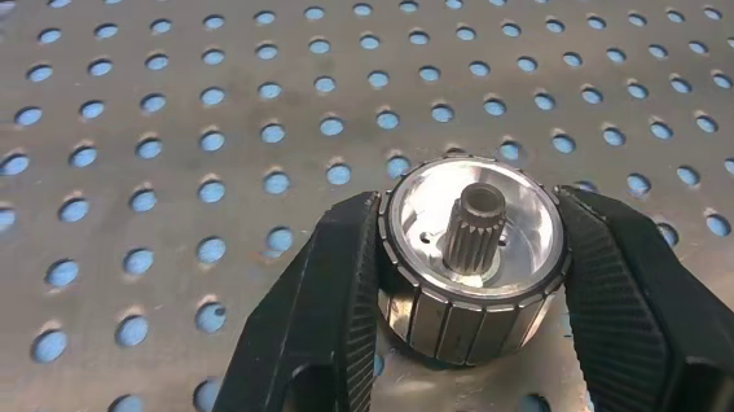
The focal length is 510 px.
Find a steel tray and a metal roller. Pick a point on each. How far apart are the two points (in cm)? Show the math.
Steel tray: at (387, 4), depth ≈ 18.5 cm
Metal roller: at (475, 227), depth ≈ 8.6 cm
Difference across the image ≈ 6.7 cm
Depth difference = 18.5 − 8.6 = 9.9 cm
Distance = √(difference across the image² + depth difference²) = √(6.7² + 9.9²) = 12.0 cm
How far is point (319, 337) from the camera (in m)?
0.062
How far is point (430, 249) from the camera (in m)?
0.094
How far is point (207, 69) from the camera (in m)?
0.159
